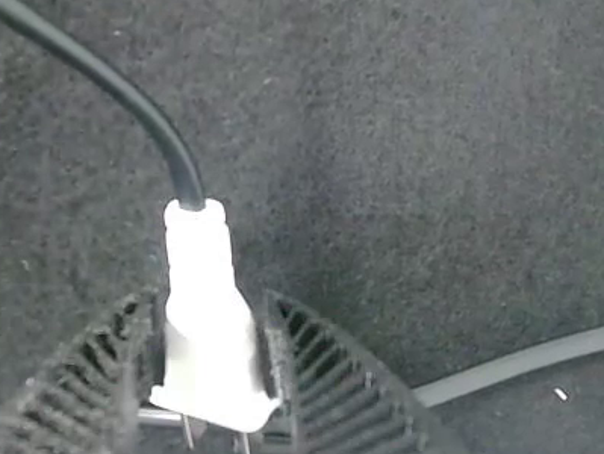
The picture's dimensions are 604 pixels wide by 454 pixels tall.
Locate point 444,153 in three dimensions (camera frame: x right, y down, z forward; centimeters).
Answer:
(2.9, -1.5, 14.2)

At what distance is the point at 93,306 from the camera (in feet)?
0.47

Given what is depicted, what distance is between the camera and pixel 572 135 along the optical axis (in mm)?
142

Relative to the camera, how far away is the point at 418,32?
14.1 cm

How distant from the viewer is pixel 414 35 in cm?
14.1

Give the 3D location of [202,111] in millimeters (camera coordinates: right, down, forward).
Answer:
(-21, -24, 141)

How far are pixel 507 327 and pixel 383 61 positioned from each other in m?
0.06

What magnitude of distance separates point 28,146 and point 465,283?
0.10 metres

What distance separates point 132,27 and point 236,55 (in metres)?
0.02

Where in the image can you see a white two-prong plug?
(209,341)

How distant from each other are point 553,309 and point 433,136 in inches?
1.67

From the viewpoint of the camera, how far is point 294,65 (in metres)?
0.14

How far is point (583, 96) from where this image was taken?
141mm

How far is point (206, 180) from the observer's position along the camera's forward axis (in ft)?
0.46

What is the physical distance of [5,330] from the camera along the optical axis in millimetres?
142
